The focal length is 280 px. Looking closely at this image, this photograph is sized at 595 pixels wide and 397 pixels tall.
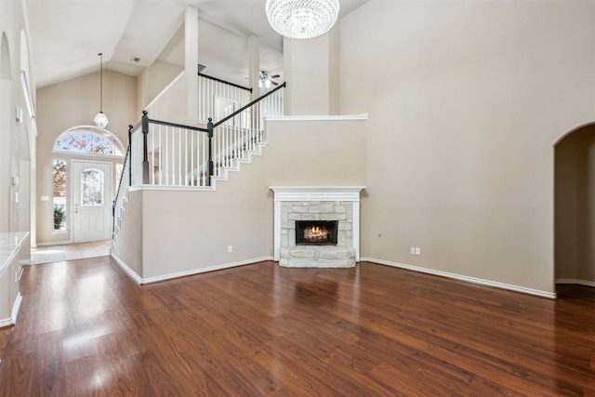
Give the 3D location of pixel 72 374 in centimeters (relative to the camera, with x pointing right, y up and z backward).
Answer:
(-161, -125, -198)

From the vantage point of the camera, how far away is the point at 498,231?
381 centimetres

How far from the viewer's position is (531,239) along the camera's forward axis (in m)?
3.56

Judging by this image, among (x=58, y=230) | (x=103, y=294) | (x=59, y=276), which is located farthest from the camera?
(x=58, y=230)

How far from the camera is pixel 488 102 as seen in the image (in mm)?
3861

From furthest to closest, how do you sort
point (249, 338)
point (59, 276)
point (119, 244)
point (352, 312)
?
point (119, 244)
point (59, 276)
point (352, 312)
point (249, 338)

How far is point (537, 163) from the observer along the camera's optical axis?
11.4 feet

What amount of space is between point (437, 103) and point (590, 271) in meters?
3.21

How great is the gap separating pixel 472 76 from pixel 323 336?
4.06 m

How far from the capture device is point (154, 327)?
269 centimetres

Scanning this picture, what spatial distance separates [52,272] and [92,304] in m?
2.22

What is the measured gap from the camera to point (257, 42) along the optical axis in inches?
269

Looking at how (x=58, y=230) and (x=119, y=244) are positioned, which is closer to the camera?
(x=119, y=244)

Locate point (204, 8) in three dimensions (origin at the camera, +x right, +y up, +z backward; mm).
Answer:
(-1913, 3921, -5742)

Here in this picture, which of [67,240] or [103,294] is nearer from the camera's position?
[103,294]

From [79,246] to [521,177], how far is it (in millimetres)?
9432

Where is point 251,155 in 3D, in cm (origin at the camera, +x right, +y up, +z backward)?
(-88, 81, -529)

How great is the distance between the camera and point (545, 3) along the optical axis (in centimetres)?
337

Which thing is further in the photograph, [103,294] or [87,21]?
[87,21]

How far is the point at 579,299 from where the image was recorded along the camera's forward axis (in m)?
3.40

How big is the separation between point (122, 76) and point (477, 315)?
1065 centimetres

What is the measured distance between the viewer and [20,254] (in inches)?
205

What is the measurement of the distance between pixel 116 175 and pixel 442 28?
30.0 feet
